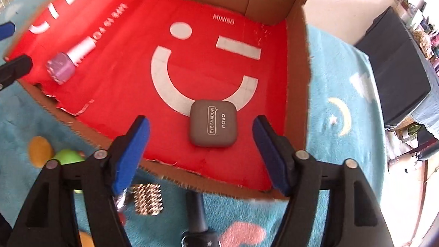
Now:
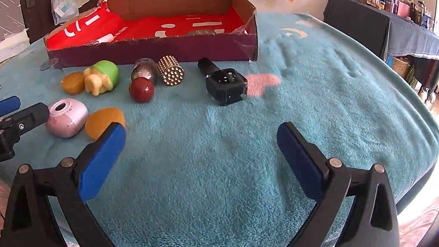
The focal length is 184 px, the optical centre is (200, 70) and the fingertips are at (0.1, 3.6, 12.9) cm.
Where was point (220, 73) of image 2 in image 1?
[199, 240]
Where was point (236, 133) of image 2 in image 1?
out of view
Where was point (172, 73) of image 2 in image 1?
[151, 205]
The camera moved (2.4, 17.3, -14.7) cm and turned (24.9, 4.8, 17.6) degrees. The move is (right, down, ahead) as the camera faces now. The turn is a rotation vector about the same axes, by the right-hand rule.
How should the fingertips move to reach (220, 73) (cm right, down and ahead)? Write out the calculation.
Same point in image 1: (199, 240)
Lens distortion: too large to triangulate
Estimated depth: about 18.7 cm
Right of the camera = (x - centre x) * depth / focal length = (220 - 200) * 18.7 / 184 = 2.0 cm
Down from the camera = (y - centre y) * depth / focal length = (73 - 70) * 18.7 / 184 = 0.3 cm
Offset = (right, down, depth) - fingertips = (2.0, 0.3, 18.7) - (0.1, 3.6, 12.9) = (1.9, -3.3, 5.8) cm
Would the fingertips close on that exact spot? no
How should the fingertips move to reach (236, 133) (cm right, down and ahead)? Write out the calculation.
Same point in image 1: out of view, so can't triangulate
Estimated depth: about 13.9 cm
Right of the camera: about 2.8 cm
Down from the camera: about 5.0 cm
Offset = (right, down, depth) - fingertips = (2.8, 5.0, 13.9) - (0.1, 3.6, 12.9) = (2.7, 1.4, 1.0) cm
Would the fingertips close on that exact spot? maybe
